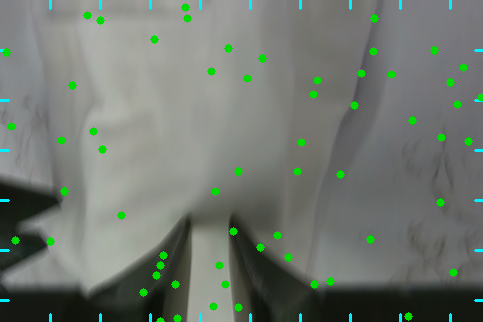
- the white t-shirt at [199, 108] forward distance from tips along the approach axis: 4.8 cm
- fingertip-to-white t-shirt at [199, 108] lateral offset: 0.5 cm left
